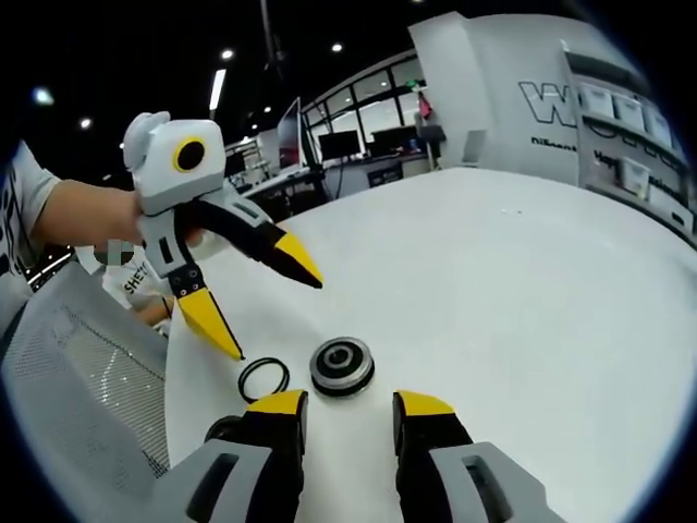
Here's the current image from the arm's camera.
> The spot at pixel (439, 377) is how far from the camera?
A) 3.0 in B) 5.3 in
B
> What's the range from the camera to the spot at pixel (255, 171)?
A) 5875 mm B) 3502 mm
B
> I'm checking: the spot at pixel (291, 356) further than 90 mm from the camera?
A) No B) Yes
B
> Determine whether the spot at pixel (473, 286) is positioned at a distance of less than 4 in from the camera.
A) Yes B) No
B
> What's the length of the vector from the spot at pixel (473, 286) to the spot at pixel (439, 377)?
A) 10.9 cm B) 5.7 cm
A
